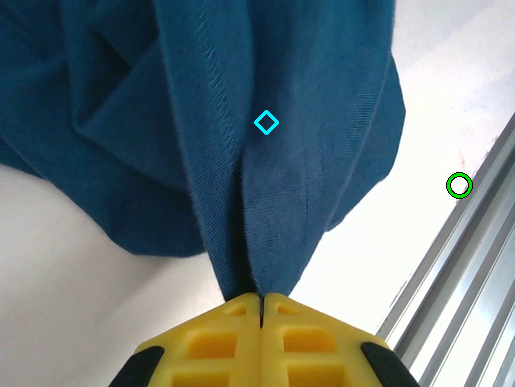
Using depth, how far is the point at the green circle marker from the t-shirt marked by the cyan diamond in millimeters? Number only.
203

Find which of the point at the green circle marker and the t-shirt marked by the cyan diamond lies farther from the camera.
point at the green circle marker

